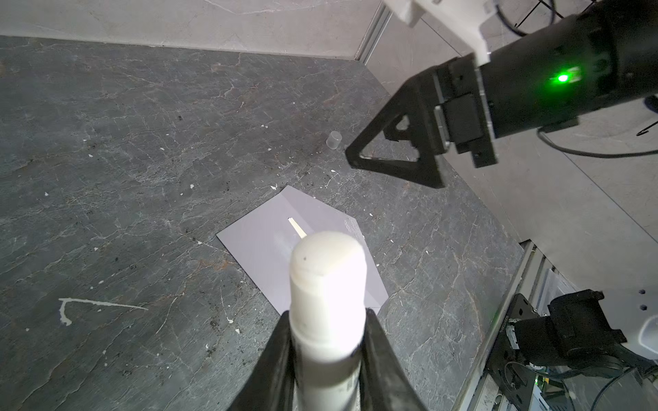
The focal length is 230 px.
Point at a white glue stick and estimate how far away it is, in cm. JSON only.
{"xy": [327, 261], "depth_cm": 6.3}
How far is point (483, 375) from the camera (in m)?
0.345
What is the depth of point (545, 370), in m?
0.379
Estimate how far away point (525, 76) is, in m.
0.137
